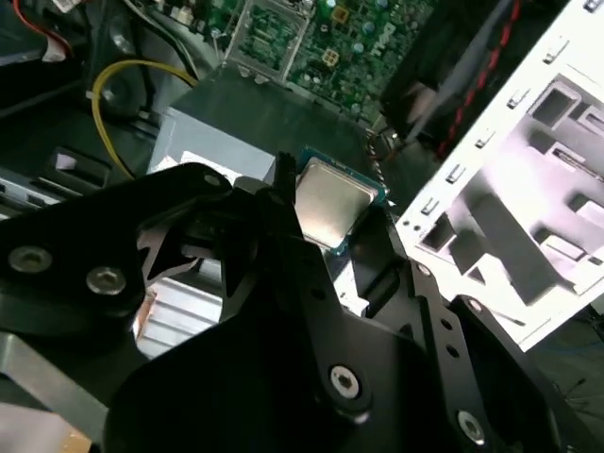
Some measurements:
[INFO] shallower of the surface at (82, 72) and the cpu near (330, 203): cpu near (330, 203)
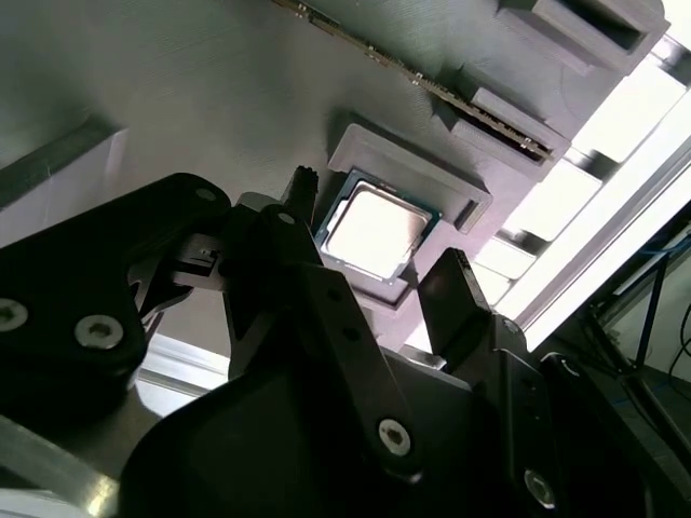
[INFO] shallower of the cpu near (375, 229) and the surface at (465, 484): surface at (465, 484)
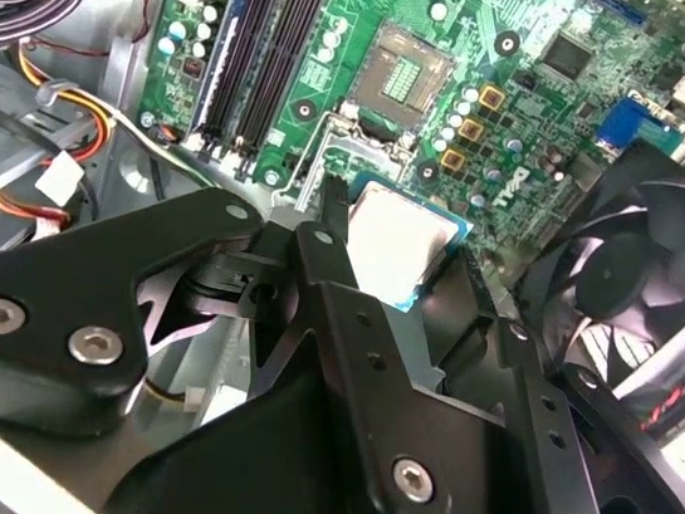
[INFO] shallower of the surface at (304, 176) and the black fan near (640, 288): black fan near (640, 288)
